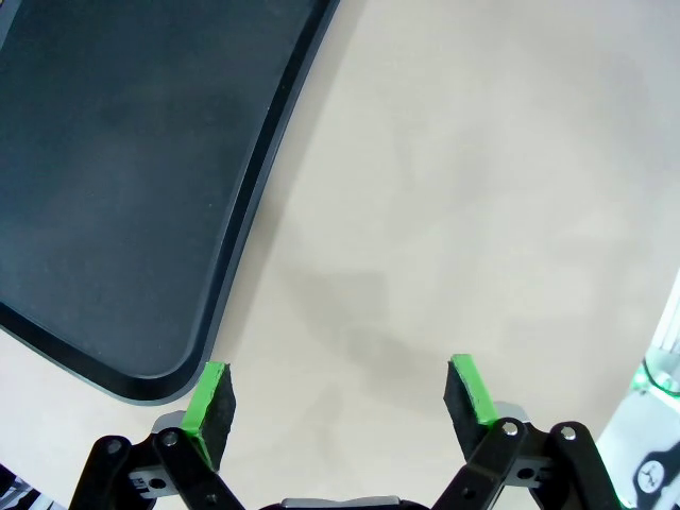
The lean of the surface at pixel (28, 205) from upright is 89°.
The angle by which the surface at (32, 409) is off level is 0°.
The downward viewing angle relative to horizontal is 80°.
